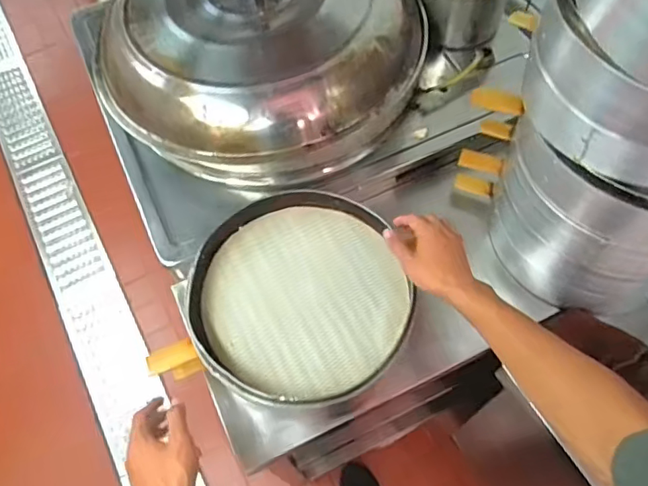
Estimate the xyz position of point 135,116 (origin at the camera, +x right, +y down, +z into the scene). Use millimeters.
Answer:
(-290, -195, 814)

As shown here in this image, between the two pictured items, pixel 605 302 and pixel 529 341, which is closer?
pixel 529 341

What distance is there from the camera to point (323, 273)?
709 mm

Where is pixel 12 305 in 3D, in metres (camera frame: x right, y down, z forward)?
(-1.033, 0.207, 1.756)

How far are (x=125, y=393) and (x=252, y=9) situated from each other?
3.891 feet

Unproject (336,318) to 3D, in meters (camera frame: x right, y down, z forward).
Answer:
(0.017, 0.097, 0.680)

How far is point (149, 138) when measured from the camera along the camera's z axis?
80.3 cm

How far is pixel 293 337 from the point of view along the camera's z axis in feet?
2.210

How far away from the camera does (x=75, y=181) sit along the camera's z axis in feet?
6.219

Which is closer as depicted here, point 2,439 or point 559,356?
point 559,356

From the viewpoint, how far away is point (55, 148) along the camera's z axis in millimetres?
1941

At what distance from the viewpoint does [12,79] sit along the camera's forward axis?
2.083m

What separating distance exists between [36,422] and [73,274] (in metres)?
0.461

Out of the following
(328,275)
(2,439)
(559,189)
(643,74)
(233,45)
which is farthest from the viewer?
(2,439)

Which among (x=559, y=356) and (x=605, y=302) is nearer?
(x=559, y=356)

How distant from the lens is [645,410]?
41.3 cm

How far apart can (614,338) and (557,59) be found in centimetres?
40.9

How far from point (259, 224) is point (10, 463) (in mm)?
1299

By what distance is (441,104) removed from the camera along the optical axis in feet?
3.000

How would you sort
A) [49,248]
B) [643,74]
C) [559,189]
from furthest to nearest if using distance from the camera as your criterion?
[49,248] → [559,189] → [643,74]

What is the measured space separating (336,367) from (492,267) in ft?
1.152

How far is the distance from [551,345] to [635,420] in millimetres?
89

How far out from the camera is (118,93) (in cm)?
81.8
